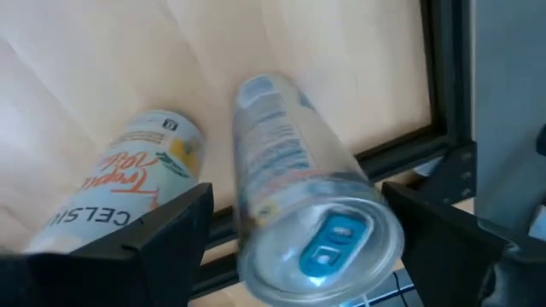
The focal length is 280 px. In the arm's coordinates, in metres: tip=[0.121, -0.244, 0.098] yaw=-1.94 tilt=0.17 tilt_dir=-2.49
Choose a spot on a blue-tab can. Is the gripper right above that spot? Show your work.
Blue-tab can: at (308, 226)
Spot straight below the gripper: (295, 201)
Offset right in the picture ≈ -0.001 m
Offset up in the picture ≈ 0.004 m
Picture right, in the arm's axes = (cos(yaw), sin(yaw)) = (cos(-1.94), sin(-1.94)) = (-0.361, -0.933)
Picture up, in the arm's axes = (-sin(yaw), cos(yaw)) = (0.933, -0.361)
Move = offset right × picture right + offset up × picture up = -0.001 × (-0.361, -0.933) + 0.004 × (0.933, -0.361) = (0.004, -0.001) m
Goal = tip + move = (0.121, -0.244) + (0.004, -0.001) = (0.125, -0.245) m
Distance to move = √(0.004² + (-0.001)²) = 0.004 m
Lined up (within 0.02 m)? 0.004 < 0.02, so yes
